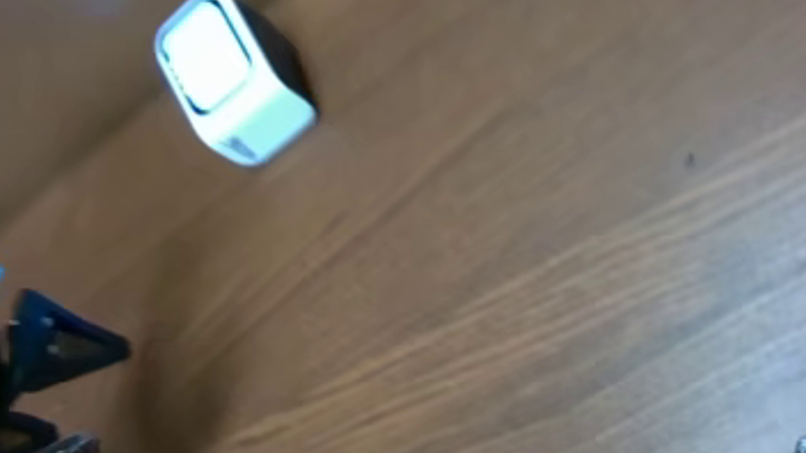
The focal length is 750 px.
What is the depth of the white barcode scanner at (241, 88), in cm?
63.2
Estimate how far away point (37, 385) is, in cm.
44.8
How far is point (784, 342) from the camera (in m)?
0.40
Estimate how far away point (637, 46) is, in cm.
49.1
